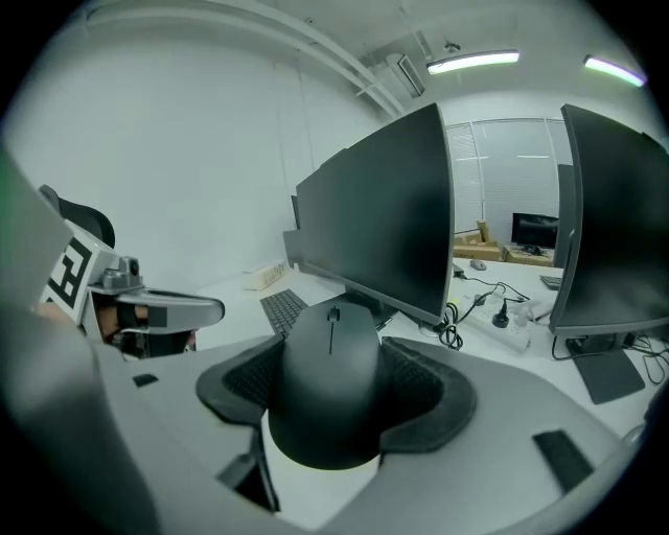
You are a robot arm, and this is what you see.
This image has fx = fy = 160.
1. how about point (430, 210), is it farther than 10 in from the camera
no
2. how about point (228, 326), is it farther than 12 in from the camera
yes
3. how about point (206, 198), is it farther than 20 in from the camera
yes
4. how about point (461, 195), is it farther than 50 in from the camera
yes
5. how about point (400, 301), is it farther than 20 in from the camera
no
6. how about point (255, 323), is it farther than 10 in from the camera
yes
